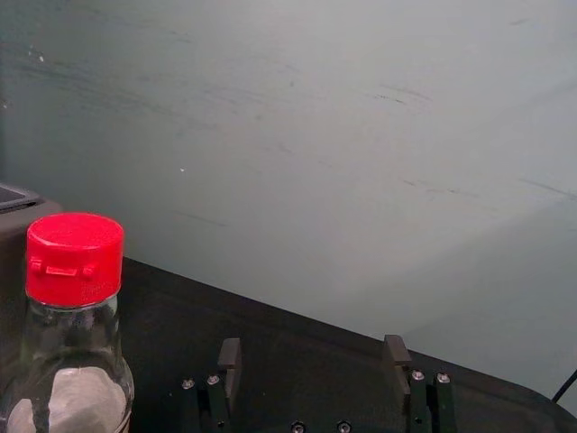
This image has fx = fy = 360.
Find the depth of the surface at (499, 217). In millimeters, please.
613 mm
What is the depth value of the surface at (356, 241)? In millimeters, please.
679 mm
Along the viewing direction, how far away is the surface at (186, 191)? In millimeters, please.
716 mm
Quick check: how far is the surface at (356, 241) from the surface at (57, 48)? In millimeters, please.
684 mm
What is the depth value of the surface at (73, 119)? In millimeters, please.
714 mm
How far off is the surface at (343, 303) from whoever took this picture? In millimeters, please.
725 mm
